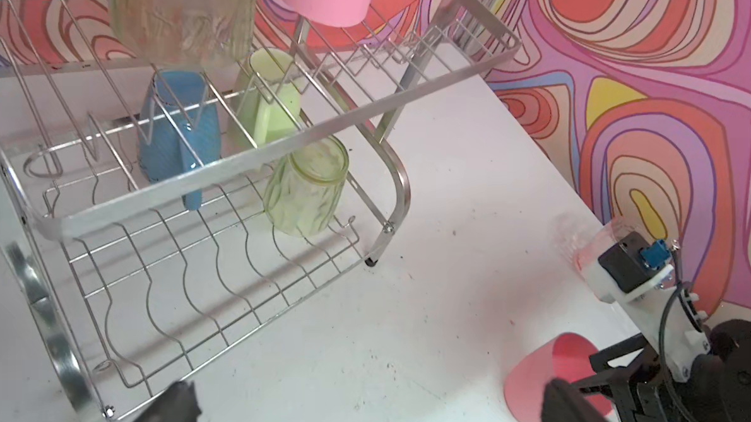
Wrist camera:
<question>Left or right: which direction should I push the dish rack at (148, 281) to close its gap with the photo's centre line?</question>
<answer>right</answer>
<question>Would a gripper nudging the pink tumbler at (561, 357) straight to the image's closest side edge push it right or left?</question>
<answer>right</answer>
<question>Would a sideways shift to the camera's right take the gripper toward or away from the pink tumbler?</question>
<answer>toward</answer>
